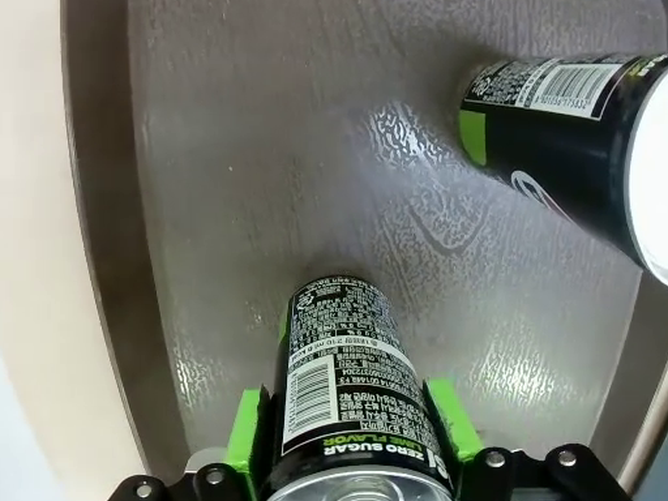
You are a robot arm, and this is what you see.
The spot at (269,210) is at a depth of 7.7 inches.
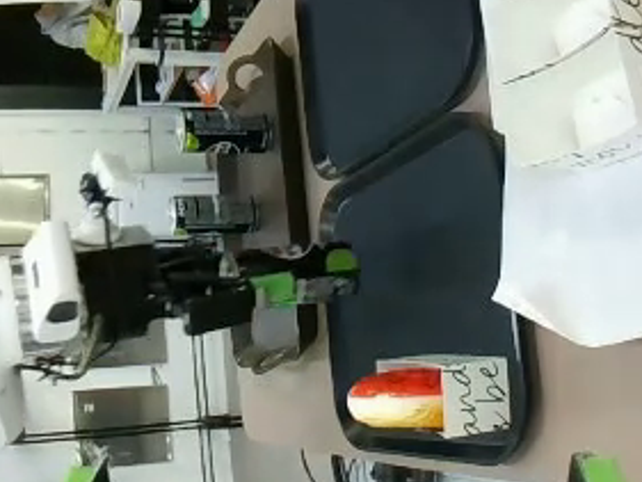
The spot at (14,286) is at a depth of 22.0 inches.
